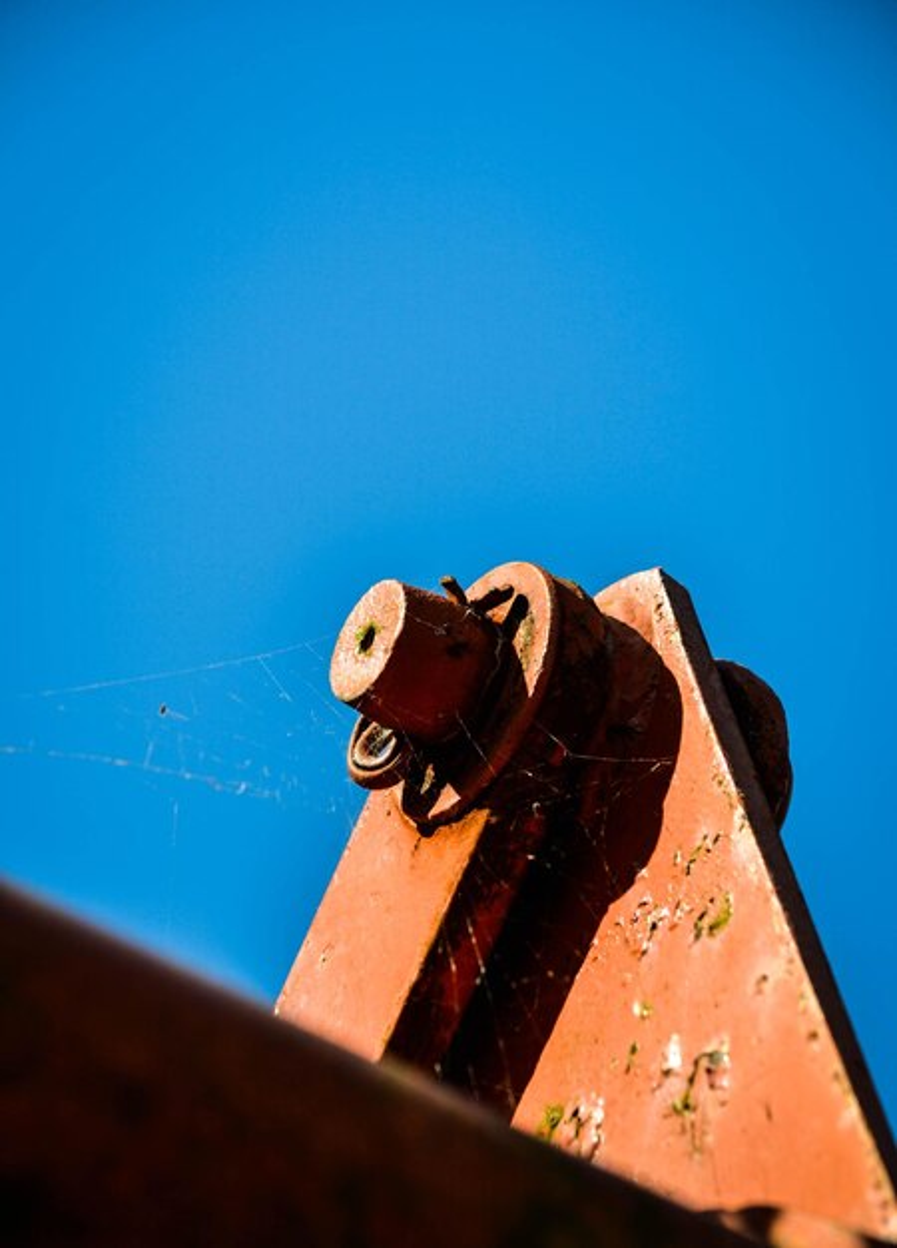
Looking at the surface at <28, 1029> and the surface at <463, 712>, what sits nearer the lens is the surface at <28, 1029>.
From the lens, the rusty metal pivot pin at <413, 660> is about 23.2 centimetres away.
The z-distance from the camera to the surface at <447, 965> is 21.4 centimetres.
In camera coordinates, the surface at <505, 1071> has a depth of 21.1 centimetres.
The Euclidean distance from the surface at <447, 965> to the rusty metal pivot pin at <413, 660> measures 5.4 centimetres.
